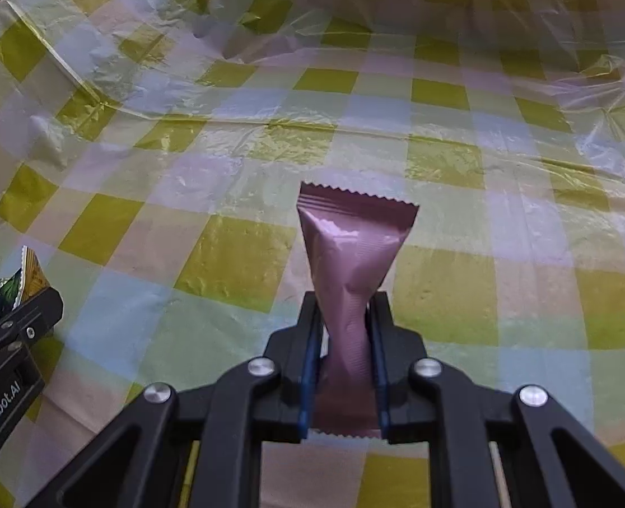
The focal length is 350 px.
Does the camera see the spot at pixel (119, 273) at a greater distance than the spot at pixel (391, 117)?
No.

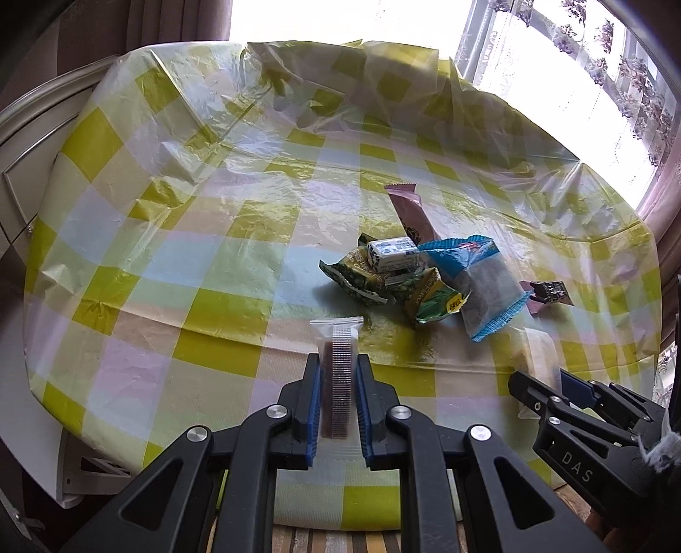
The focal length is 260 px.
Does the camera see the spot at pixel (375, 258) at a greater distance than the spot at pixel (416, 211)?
No.

